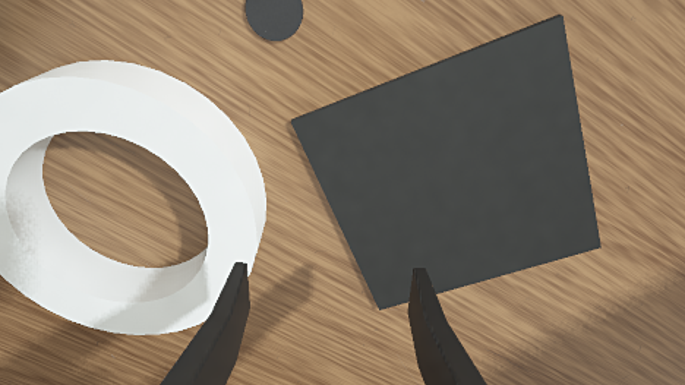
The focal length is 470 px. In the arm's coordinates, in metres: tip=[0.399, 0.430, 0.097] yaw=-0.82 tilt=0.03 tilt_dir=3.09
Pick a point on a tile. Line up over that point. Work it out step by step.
Tile: at (460, 166)
Where the gripper would land: (334, 213)
Error right in the image ~ 0.049 m
Error up in the image ~ 0.027 m
Image right, in the arm's axes = (cos(yaw), sin(yaw)) = (cos(-0.82), sin(-0.82)) = (0.682, -0.731)
Image up, in the arm's axes = (-sin(yaw), cos(yaw)) = (0.731, 0.682)
Move = error right * image right + error up * image up = 0.049 * (0.682, -0.731) + 0.027 * (0.731, 0.682) = (0.053, -0.017) m
Target = tip + move = (0.399, 0.430) + (0.053, -0.017) = (0.452, 0.413) m
Length of the move = sqrt(0.053**2 + (-0.017)**2) = 0.056 m
Lined up already (within 0.02 m)? 0.056 >= 0.02, so no
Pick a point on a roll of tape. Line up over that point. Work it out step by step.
Roll of tape: at (44, 243)
Where the gripper would land: (334, 213)
Error right in the image ~ -0.119 m
Error up in the image ~ -0.010 m
Image right, in the arm's axes = (cos(yaw), sin(yaw)) = (cos(-0.82), sin(-0.82)) = (0.682, -0.731)
Image up, in the arm's axes = (-sin(yaw), cos(yaw)) = (0.731, 0.682)
Move = error right * image right + error up * image up = -0.119 * (0.682, -0.731) + (-0.010) * (0.731, 0.682) = (-0.088, 0.080) m
Target = tip + move = (0.399, 0.430) + (-0.088, 0.080) = (0.311, 0.510) m
Length of the move = sqrt((-0.088)**2 + 0.080**2) = 0.119 m
Lined up already (within 0.02 m)? 0.119 >= 0.02, so no
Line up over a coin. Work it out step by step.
Coin: at (274, 9)
Where the gripper would land: (334, 213)
Error right in the image ~ -0.023 m
Error up in the image ~ 0.081 m
Image right, in the arm's axes = (cos(yaw), sin(yaw)) = (cos(-0.82), sin(-0.82)) = (0.682, -0.731)
Image up, in the arm's axes = (-sin(yaw), cos(yaw)) = (0.731, 0.682)
Move = error right * image right + error up * image up = -0.023 * (0.682, -0.731) + 0.081 * (0.731, 0.682) = (0.044, 0.072) m
Target = tip + move = (0.399, 0.430) + (0.044, 0.072) = (0.443, 0.502) m
Length of the move = sqrt(0.044**2 + 0.072**2) = 0.084 m
Lined up already (within 0.02 m)? 0.084 >= 0.02, so no
